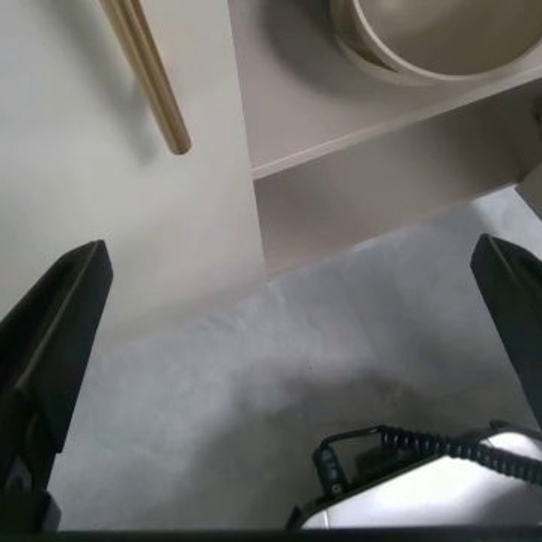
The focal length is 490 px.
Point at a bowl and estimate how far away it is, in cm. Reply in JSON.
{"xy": [420, 42], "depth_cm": 41.2}
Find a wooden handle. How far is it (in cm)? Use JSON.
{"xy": [149, 76], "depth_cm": 18.8}
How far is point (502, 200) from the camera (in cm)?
81.4
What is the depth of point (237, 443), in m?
0.732
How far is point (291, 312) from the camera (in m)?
0.780
